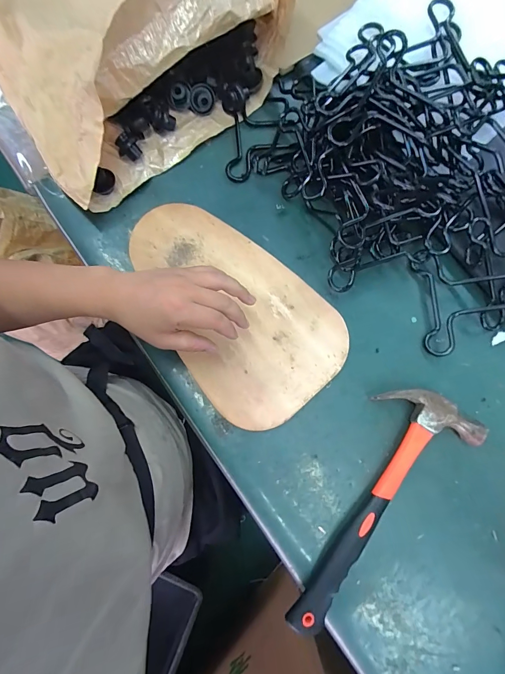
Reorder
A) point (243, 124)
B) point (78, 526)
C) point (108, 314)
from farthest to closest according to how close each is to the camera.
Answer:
point (243, 124) > point (108, 314) > point (78, 526)

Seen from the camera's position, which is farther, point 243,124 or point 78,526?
point 243,124

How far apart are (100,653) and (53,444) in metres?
0.137

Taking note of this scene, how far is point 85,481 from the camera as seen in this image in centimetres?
25.8

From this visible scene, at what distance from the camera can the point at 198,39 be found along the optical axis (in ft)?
1.499

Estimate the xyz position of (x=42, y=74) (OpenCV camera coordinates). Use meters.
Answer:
(-0.316, -0.394, 0.511)

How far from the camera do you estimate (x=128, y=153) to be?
511 mm

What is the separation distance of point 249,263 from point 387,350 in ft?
0.763

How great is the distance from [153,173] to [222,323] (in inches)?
11.89

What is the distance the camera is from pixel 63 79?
516 millimetres

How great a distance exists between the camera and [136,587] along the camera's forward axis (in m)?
0.246

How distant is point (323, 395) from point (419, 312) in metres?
0.188

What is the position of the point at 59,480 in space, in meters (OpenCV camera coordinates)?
(-0.137, 0.101, 0.241)

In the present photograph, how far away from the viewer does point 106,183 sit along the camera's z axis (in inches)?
19.25

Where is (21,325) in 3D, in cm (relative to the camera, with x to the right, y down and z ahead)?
(-27.6, -1.3, 40.6)

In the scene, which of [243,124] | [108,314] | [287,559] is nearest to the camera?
[108,314]

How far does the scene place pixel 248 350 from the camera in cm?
46.7

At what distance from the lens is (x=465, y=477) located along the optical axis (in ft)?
1.477

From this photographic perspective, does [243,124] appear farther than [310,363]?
Yes

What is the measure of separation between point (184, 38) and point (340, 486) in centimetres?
61.5

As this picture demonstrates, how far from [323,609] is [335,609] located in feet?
0.094

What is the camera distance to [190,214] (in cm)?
50.4
